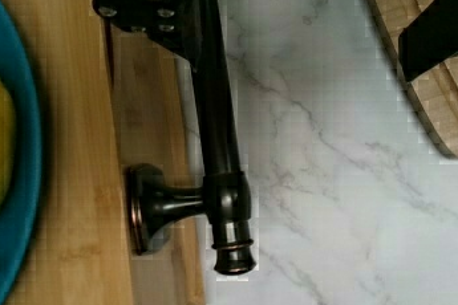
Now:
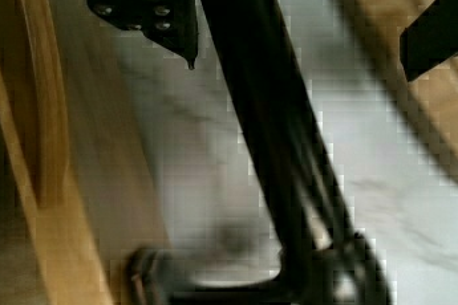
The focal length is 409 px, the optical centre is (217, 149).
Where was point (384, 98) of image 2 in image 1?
[397, 89]
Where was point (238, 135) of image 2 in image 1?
[291, 106]
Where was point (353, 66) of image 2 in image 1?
[378, 66]
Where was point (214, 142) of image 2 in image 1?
[275, 109]
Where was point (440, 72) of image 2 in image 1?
[432, 72]
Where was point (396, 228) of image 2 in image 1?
[391, 179]
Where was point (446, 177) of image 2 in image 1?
[433, 147]
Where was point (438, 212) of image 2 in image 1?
[424, 172]
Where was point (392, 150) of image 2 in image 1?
[397, 126]
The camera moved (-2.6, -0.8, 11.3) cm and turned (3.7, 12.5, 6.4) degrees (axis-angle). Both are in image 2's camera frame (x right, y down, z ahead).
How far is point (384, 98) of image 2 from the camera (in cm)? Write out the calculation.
In image 1: (397, 89)
Lens distortion: small
Without the rotation = (397, 89) rotated by (-3.7, -12.5, -6.4) degrees = (292, 105)
Disparity in x = 292 − 384 = -92 px
Pixels from centre = 292 − 217 = 75 px
Depth = (focal length × move right − pixels from centre × move ahead) ÷ disparity = (409 × (-2.6) − 75 × 11.3) ÷ (-92) = (-1063.4 − 847.5) ÷ (-92) = -1910.9 ÷ (-92) = 20.8 cm
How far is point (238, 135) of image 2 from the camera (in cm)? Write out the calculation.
In image 1: (291, 106)
Lens distortion: small
Without the rotation = (291, 106) rotated by (-3.7, -12.5, -6.4) degrees = (197, 130)
Disparity in x = 197 − 238 = -41 px
Pixels from centre = 197 − 217 = -20 px
Depth = (focal length × move right − pixels from centre × move ahead) ÷ disparity = (409 × (-2.6) − (-20) × 11.3) ÷ (-41) = (-1063.4 − (-226)) ÷ (-41) = -837.4 ÷ (-41) = 20.4 cm
